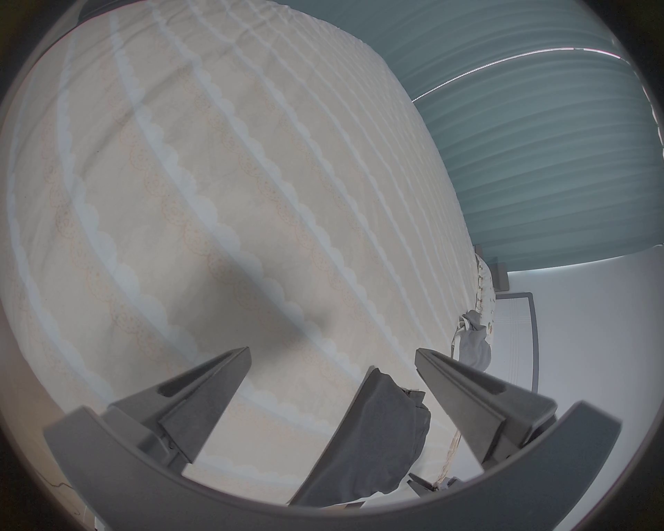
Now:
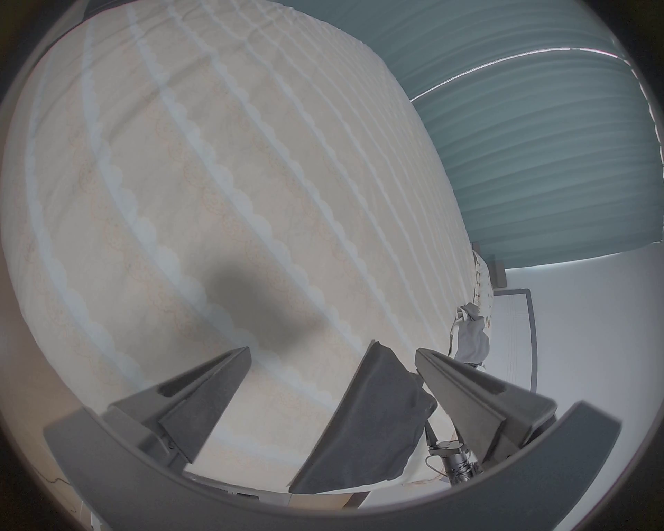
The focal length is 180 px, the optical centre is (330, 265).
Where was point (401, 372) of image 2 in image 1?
[399, 395]
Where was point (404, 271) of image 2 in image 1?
[406, 290]
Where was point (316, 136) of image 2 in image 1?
[312, 149]
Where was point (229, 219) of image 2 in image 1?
[214, 260]
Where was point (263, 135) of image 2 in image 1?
[250, 154]
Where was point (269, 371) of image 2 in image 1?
[265, 408]
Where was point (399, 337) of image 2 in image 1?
[400, 358]
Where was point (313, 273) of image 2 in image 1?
[308, 308]
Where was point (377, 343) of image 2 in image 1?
[375, 370]
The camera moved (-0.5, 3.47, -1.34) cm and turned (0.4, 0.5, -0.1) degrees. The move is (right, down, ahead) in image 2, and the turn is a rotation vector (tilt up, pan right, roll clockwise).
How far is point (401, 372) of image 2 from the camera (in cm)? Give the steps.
In image 1: (399, 395)
Lens distortion: too large to triangulate
Estimated depth ≈ 24.5 cm
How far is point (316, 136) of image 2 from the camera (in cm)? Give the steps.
In image 1: (312, 149)
Lens distortion: too large to triangulate
Estimated depth ≈ 20.9 cm
